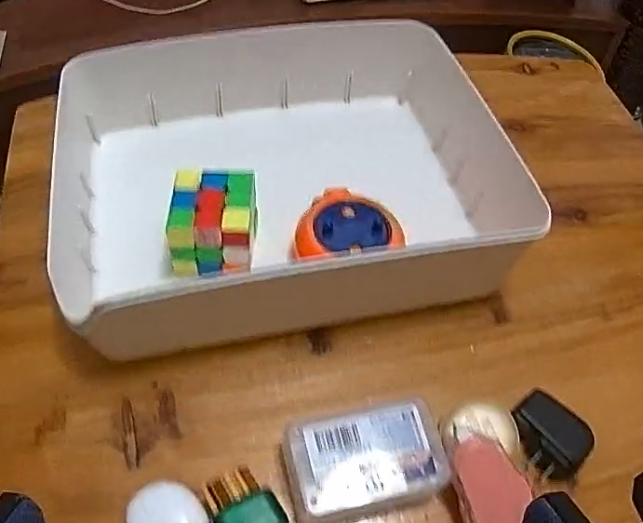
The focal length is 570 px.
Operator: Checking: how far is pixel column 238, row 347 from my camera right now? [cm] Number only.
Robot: 36
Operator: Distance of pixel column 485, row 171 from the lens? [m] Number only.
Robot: 0.41
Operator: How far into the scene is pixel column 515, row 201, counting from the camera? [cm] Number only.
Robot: 37
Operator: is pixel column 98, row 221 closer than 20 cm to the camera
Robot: no
